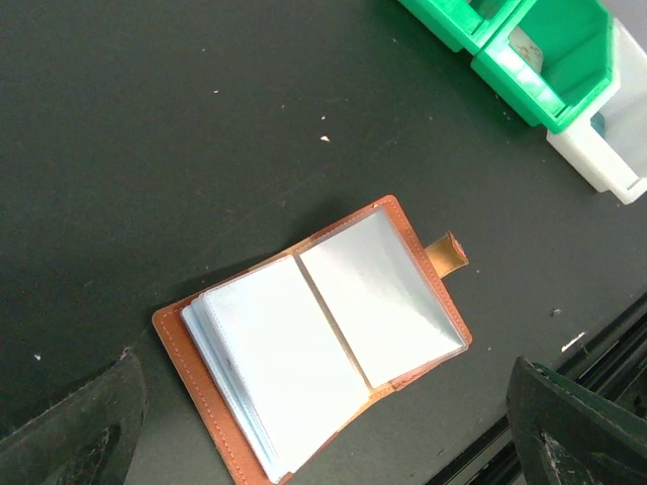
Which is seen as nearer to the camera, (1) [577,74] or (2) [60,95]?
(2) [60,95]

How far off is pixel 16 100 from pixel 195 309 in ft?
0.452

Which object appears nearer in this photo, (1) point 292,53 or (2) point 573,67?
(1) point 292,53

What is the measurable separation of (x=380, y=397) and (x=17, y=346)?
0.593 ft

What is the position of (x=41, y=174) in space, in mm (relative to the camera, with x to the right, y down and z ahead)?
(-137, -35, 190)

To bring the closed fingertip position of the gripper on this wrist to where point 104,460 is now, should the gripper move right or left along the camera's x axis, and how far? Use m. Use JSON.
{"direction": "left", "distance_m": 0.046}

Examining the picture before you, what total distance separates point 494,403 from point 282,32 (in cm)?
31.3

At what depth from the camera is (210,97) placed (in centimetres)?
25.0

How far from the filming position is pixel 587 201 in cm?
43.9

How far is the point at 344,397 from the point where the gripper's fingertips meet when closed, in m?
0.128

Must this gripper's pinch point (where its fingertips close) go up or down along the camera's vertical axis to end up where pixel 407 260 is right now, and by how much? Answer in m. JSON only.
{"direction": "up", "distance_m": 0.025}

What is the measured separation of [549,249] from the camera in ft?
1.227

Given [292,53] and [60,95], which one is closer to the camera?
[60,95]

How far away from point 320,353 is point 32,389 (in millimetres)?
131

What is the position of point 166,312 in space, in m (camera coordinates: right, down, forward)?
(-0.076, 0.032, 0.191)

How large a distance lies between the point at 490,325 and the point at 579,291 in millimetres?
139

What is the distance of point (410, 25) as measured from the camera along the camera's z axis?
1.262 feet

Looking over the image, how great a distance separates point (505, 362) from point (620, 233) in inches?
10.84

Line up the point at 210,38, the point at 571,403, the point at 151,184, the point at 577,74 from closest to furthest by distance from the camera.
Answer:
the point at 571,403
the point at 151,184
the point at 210,38
the point at 577,74

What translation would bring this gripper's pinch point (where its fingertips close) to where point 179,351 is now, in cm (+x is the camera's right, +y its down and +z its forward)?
(-7.0, 1.7, 9.2)

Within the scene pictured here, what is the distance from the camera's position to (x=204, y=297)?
18.7 centimetres

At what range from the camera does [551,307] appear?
34.6 centimetres

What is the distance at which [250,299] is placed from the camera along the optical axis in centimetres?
20.0

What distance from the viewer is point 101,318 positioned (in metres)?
0.182

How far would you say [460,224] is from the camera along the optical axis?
0.323m

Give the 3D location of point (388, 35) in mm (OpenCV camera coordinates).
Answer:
(59, -193, 362)

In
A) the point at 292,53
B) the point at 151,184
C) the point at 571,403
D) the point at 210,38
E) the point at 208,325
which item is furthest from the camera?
the point at 292,53
